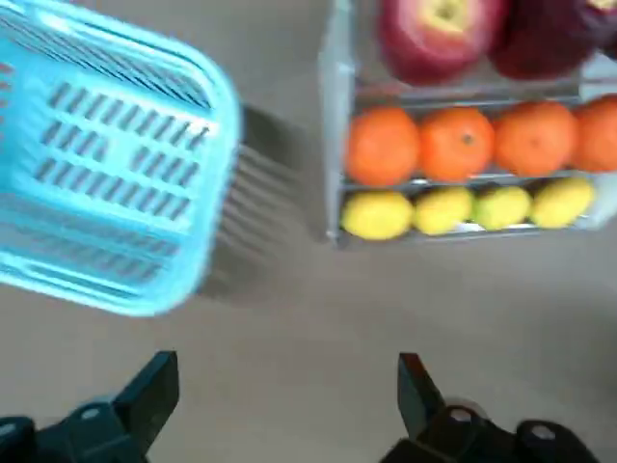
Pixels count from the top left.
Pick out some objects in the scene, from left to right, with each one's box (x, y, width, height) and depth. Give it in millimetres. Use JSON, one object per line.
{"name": "light blue plastic basket", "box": [0, 0, 241, 316], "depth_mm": 471}
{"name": "yellow lemon", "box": [341, 191, 73, 49], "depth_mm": 443}
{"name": "orange fruit", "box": [345, 107, 74, 80], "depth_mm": 325}
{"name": "red apple", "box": [378, 0, 132, 85], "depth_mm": 232}
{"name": "yellow lemon", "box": [416, 187, 57, 48], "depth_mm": 457}
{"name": "orange fruit", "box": [419, 107, 76, 74], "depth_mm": 338}
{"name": "yellow lemon", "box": [472, 186, 59, 45], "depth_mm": 465}
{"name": "red apple", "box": [491, 0, 126, 80], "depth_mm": 237}
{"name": "orange fruit", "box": [495, 101, 83, 76], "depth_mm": 335}
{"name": "yellow lemon", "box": [530, 177, 66, 52], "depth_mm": 475}
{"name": "orange fruit", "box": [572, 95, 45, 78], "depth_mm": 355}

